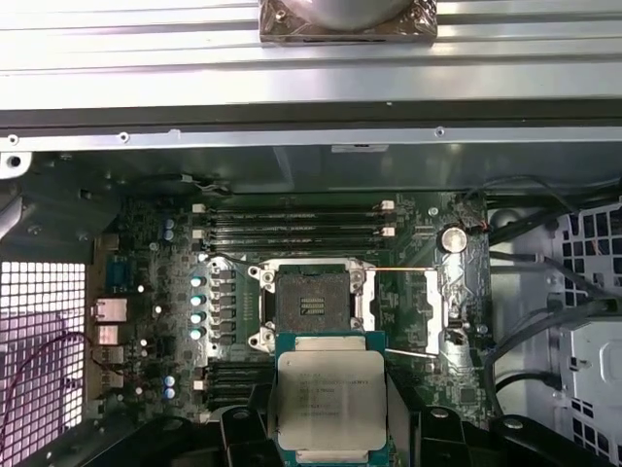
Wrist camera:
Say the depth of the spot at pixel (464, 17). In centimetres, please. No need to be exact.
The camera is 33 centimetres from the spot at pixel (464, 17).
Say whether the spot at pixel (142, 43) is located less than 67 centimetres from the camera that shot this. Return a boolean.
True
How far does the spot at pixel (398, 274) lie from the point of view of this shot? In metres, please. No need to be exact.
Roughly 0.31 metres from the viewpoint.
